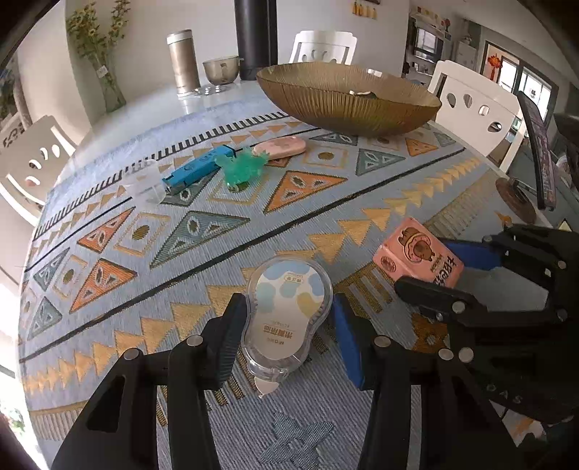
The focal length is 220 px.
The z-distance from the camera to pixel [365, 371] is 6.5 centimetres.
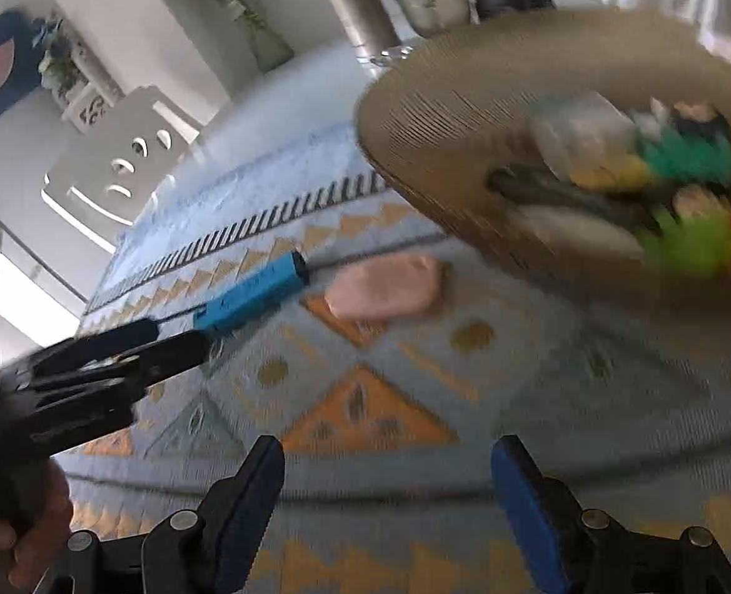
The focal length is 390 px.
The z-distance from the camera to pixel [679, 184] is 12.6 centimetres.
